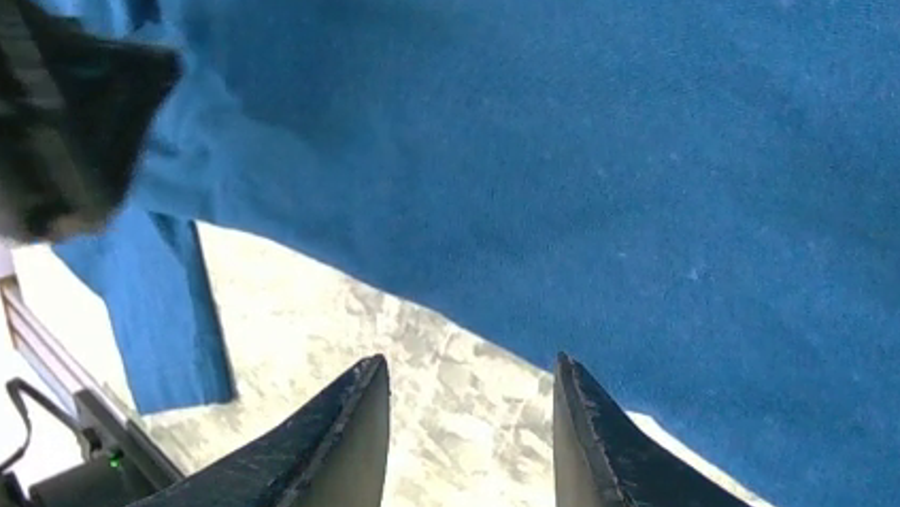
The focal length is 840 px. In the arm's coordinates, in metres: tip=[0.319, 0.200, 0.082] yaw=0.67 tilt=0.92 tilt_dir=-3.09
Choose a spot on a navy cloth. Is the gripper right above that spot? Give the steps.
Navy cloth: pixel (739, 88)
Going straight down, the gripper lands at: (692, 279)
Error right in the image ~ 0.007 m
Error up in the image ~ 0.044 m
Image right, in the arm's axes = (cos(yaw), sin(yaw)) = (cos(0.67), sin(0.67)) = (0.784, 0.621)
Image up, in the arm's axes = (-sin(yaw), cos(yaw)) = (-0.621, 0.784)
Move = error right * image right + error up * image up = 0.007 * (0.784, 0.621) + 0.044 * (-0.621, 0.784) = (-0.022, 0.039) m
Goal = tip + move = (0.319, 0.200) + (-0.022, 0.039) = (0.297, 0.239) m
Distance to move = sqrt((-0.022)**2 + 0.039**2) = 0.045 m
Lined up (within 0.02 m)? 0.045 >= 0.02, so no
